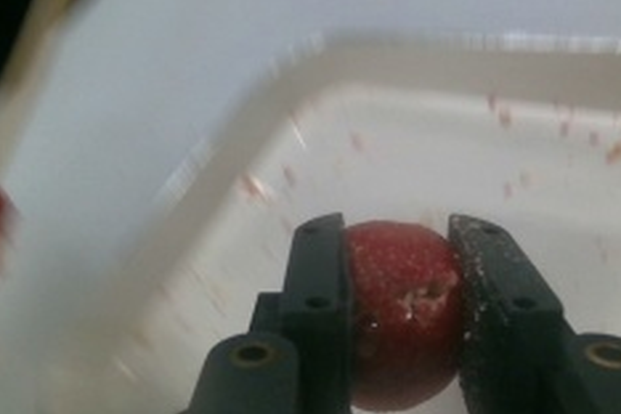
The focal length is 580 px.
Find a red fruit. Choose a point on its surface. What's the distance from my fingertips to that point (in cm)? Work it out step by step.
Where the fingertips would meet: at (389, 261), depth ≈ 11.2 cm
Red fruit: at (404, 272), depth ≈ 8.7 cm
Forward = object depth - fingertip depth = 8.7 - 11.2 = -2.5 cm
Right of the fingertips ≈ 0.0 cm
Down from the fingertips ≈ 0.0 cm
Distance = √(forward² + right² + down²) = √((-2.5)² + 0.0² + 0.0²) = 2.5 cm
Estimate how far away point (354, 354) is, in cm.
8.4
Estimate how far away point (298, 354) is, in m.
0.075
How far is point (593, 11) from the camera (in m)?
0.168
